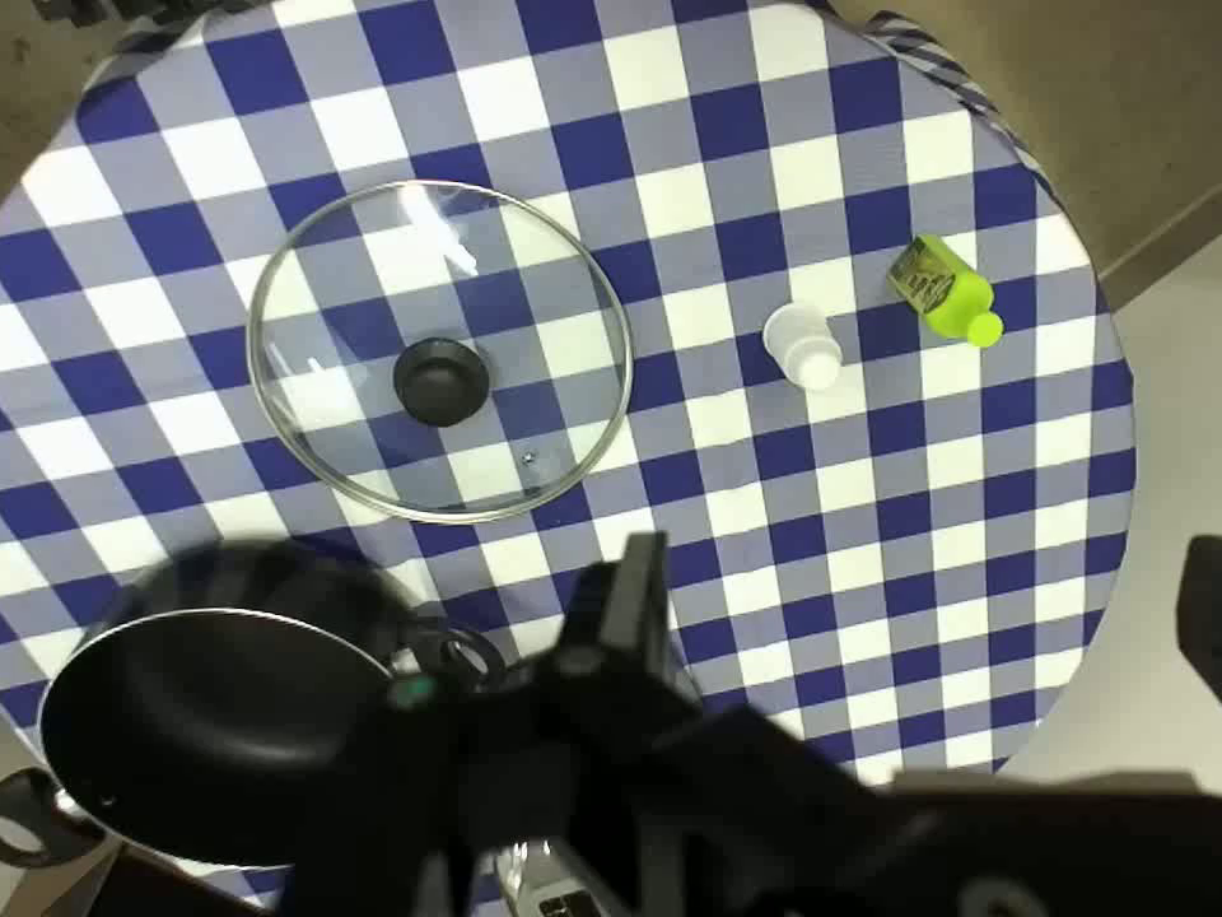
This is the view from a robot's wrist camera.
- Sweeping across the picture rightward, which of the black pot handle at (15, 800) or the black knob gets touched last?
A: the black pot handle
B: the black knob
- B
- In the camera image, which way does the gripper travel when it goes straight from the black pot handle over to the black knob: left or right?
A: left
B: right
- B
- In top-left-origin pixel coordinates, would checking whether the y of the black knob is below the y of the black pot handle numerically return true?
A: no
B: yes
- B
